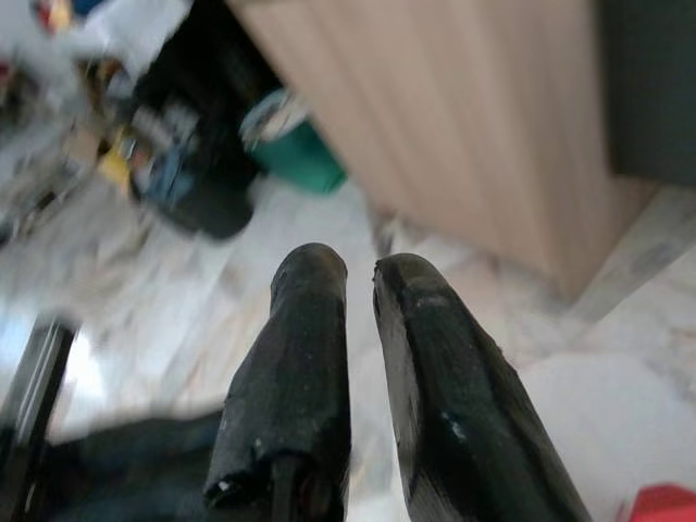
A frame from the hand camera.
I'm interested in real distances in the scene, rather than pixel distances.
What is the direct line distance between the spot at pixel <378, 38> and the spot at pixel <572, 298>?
0.616 metres.

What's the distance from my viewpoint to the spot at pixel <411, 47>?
0.579 metres.

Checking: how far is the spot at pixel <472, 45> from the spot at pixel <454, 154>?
0.244 metres.

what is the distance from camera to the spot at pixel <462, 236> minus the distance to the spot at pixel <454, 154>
0.246 metres.

